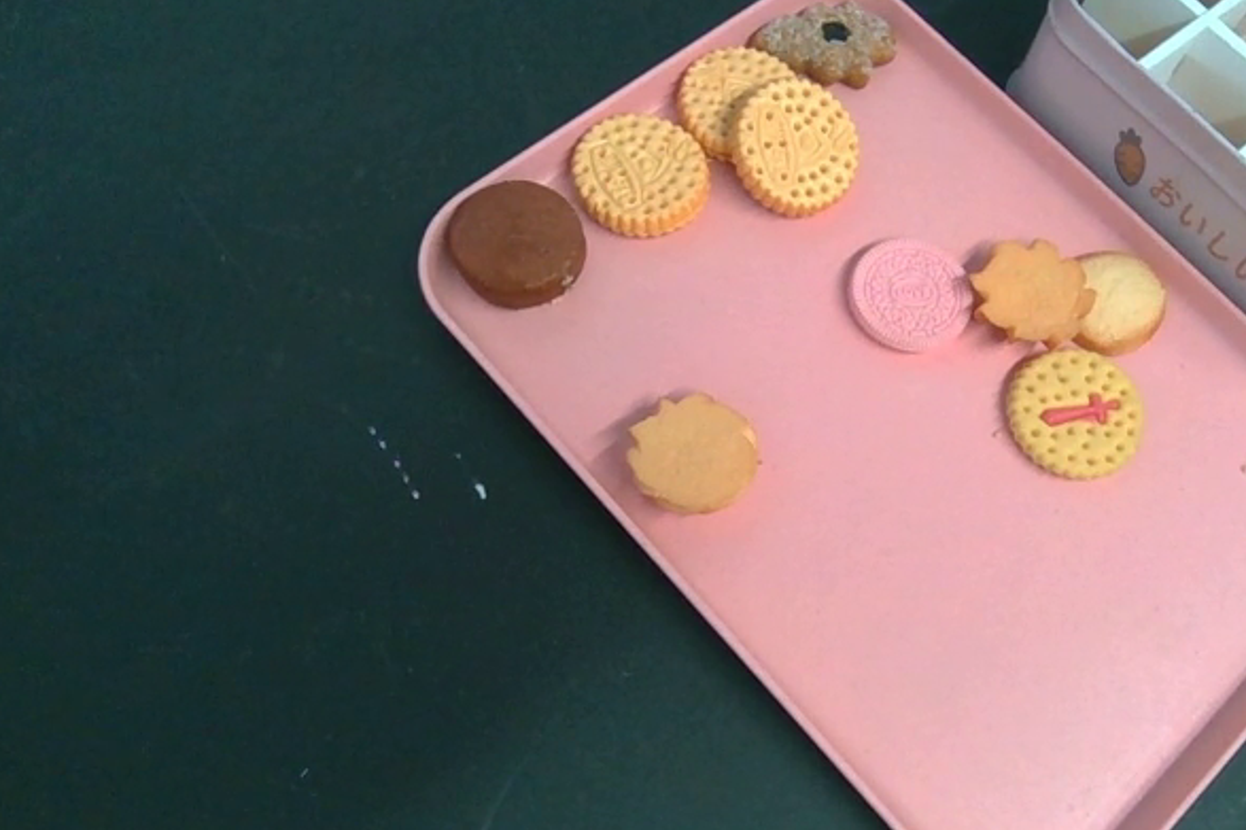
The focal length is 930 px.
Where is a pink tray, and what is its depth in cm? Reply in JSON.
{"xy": [1028, 635], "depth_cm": 30.0}
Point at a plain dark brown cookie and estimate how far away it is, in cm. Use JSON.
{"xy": [516, 243], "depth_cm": 30.6}
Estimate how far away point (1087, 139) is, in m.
0.344
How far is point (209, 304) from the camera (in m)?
0.310
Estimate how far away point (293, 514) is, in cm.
29.1
